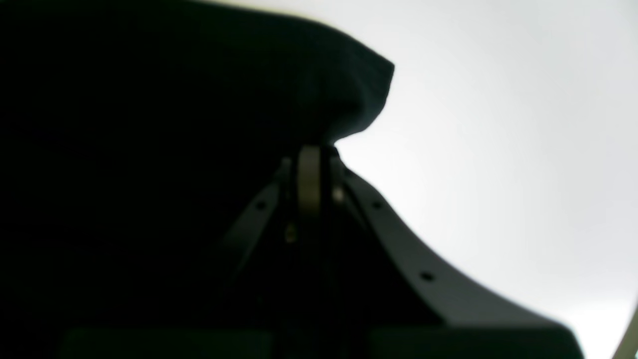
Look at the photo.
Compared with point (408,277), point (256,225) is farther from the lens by 2.0 centimetres.
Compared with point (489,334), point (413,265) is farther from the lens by 2.3 centimetres.
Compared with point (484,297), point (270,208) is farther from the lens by 3.4 centimetres.
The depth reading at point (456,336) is 3.7 centimetres.
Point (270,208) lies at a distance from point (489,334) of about 6.3 centimetres.
